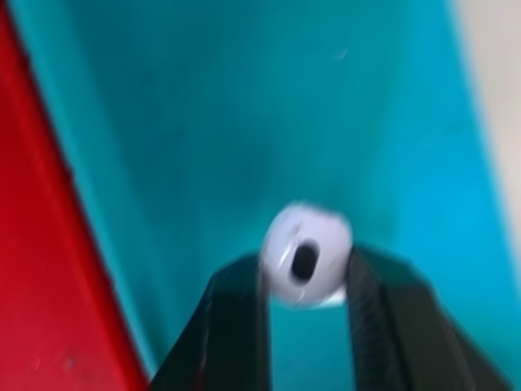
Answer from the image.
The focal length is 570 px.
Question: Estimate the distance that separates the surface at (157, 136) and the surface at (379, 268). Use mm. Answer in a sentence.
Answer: The surface at (379, 268) lies at a distance from the surface at (157, 136) of about 54 mm.

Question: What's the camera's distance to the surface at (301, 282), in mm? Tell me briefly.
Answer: The camera depth at the surface at (301, 282) is 94 mm.

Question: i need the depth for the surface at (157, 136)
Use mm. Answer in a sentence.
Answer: The distance between the lens and the surface at (157, 136) is 113 mm.

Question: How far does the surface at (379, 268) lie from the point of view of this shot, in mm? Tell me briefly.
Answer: The surface at (379, 268) is at a depth of 83 mm.

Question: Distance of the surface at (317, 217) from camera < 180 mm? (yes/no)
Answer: Yes.

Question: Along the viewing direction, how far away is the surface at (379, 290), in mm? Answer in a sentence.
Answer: The range from the camera to the surface at (379, 290) is 76 mm.

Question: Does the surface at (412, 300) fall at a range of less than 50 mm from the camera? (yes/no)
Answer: No.

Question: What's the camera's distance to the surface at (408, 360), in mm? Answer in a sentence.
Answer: In this image, the depth of the surface at (408, 360) is roughly 64 mm.

